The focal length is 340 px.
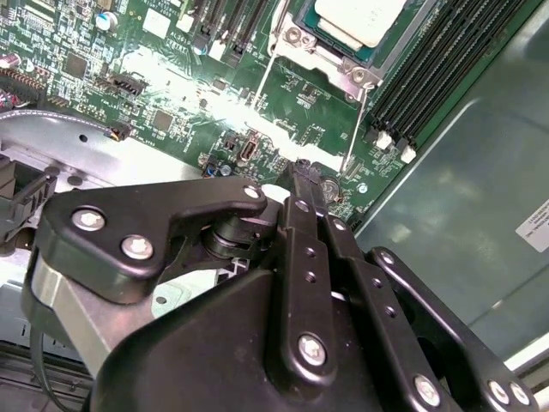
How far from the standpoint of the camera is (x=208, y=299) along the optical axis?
0.07m

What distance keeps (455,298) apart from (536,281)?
0.122 feet

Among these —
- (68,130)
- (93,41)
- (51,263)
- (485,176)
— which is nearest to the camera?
(51,263)

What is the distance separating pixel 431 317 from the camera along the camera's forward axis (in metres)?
0.10

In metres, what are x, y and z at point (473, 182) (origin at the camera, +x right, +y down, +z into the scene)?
(0.109, -0.012, 0.183)

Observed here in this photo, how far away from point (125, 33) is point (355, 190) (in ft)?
0.60

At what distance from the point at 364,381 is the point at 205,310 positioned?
0.04 meters

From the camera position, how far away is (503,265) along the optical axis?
147 mm

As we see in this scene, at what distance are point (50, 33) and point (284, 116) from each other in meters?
0.15

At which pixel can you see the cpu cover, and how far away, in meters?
(330, 57), 0.199 meters

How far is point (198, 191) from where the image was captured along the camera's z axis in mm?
100

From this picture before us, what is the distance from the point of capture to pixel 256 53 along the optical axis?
0.20 meters

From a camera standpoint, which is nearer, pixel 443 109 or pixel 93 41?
pixel 93 41

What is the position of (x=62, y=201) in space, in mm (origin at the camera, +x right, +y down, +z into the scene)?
(-45, -1, 71)

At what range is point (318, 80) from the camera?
212 millimetres

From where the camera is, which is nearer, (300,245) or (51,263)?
(51,263)

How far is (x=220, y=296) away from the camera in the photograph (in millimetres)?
74

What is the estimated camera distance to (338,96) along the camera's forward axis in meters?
0.22
